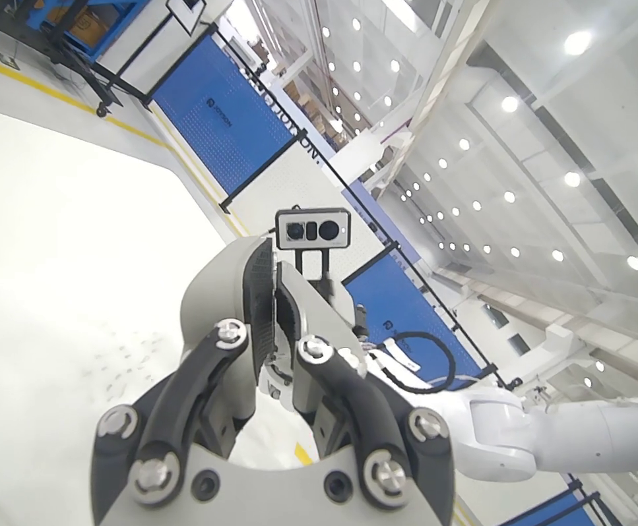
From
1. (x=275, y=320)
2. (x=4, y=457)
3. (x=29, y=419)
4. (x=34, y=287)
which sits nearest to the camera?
(x=275, y=320)

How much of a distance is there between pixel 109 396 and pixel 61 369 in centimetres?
4.7

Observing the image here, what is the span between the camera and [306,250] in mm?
281

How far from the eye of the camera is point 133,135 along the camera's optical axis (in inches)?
97.27

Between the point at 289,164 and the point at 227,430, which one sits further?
the point at 289,164

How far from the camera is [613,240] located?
4283 mm

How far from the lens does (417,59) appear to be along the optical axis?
4507 mm

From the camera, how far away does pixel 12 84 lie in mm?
1423

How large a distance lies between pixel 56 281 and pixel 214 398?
0.291 m

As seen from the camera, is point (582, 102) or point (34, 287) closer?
point (34, 287)

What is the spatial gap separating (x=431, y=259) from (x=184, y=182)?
5.273 meters

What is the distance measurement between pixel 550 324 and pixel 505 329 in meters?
0.855

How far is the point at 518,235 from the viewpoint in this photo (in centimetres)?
576.3

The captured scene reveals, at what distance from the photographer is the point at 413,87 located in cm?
504.5

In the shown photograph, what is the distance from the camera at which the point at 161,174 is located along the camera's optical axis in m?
0.645

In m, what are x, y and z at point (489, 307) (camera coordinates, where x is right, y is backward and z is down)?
(3.227, -6.374, 0.852)

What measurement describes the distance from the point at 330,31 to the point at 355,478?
6722mm

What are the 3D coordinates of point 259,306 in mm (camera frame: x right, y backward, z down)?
(-22, -114, 16)

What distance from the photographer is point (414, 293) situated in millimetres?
3080

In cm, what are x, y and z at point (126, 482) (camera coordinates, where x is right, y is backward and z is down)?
(-3.9, -5.8, 4.6)

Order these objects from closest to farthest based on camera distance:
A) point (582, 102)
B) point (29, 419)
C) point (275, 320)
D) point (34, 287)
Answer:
1. point (275, 320)
2. point (29, 419)
3. point (34, 287)
4. point (582, 102)

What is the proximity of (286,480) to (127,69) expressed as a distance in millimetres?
3755

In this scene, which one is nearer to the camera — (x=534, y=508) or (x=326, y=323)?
(x=326, y=323)
